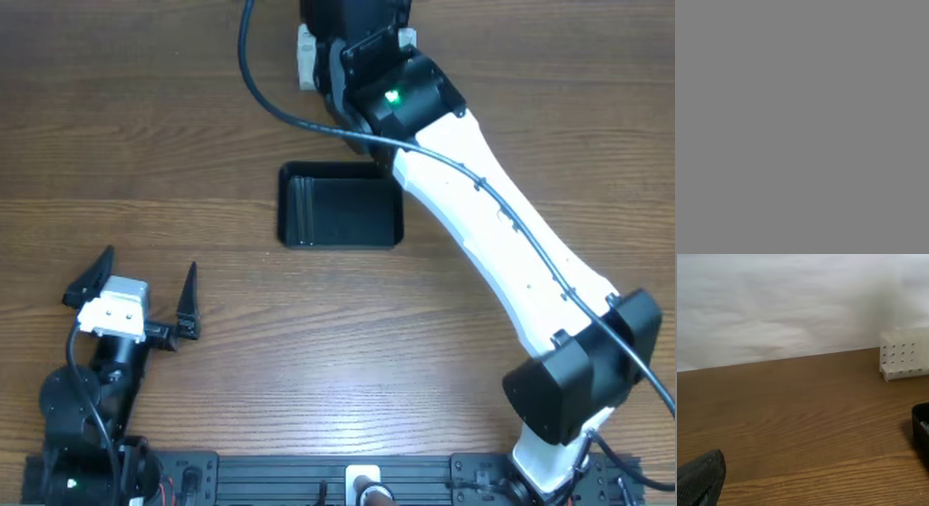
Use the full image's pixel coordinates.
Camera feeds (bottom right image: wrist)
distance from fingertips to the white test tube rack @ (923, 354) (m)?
0.436
